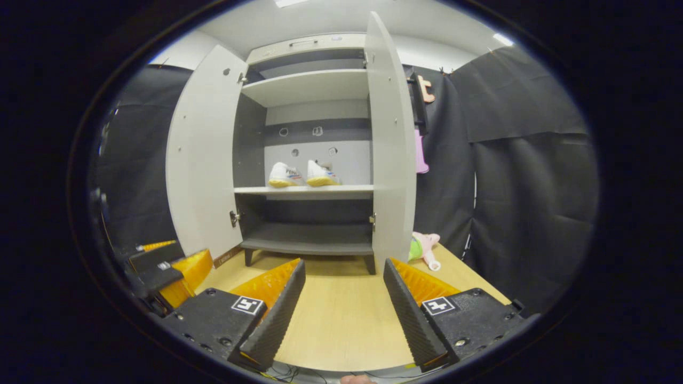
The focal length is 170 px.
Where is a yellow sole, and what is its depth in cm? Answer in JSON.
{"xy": [316, 182], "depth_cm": 45.6}
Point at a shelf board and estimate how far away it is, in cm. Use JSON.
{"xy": [335, 84], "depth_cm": 52.6}
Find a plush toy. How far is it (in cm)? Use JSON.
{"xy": [423, 241], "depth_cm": 60.6}
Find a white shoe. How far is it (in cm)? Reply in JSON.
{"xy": [285, 176], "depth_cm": 46.8}
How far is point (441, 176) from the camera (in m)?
0.945
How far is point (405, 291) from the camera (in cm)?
8.8
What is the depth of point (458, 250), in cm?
100.4
